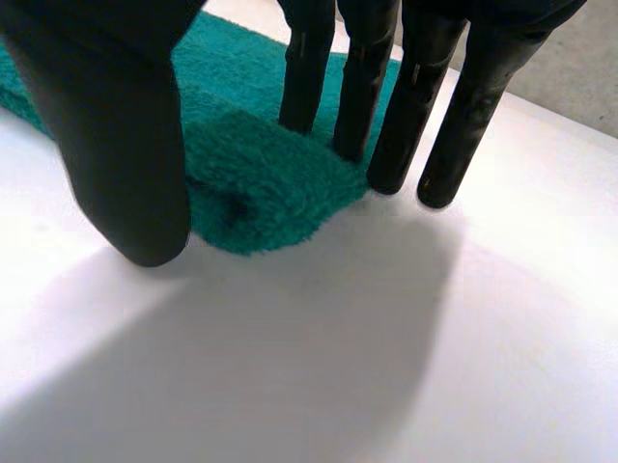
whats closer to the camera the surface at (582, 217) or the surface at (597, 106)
the surface at (582, 217)

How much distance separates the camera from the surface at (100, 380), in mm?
152 mm

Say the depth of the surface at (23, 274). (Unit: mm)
174 mm

